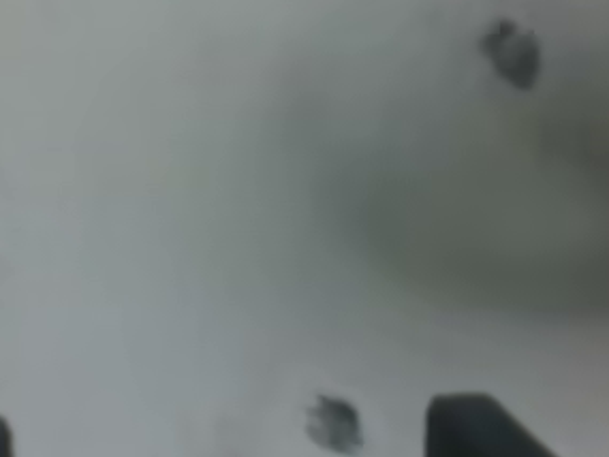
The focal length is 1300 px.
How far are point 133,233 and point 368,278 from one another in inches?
1.65

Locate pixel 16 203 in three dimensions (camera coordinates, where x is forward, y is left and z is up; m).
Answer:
(0.227, 0.051, 0.004)

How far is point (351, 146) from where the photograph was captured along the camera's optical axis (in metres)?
0.232

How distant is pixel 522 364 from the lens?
23.3 centimetres

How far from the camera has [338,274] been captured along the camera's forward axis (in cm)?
23.1

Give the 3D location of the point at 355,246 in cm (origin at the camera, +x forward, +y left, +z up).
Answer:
(23.1, -0.9, -0.3)

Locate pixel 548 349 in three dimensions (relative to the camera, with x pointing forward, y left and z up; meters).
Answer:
(0.234, -0.042, -0.021)

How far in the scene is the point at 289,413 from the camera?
0.230 meters

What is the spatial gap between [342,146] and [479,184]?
0.97 inches

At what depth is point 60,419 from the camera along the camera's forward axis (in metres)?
0.227

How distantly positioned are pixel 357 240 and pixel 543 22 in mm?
51

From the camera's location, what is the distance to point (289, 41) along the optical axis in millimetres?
231

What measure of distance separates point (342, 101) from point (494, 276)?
0.040m

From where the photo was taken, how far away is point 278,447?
230 mm

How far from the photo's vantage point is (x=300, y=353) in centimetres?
23.0

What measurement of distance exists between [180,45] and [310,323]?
0.178 ft

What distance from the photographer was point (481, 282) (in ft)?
0.765

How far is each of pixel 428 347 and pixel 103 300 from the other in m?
0.057
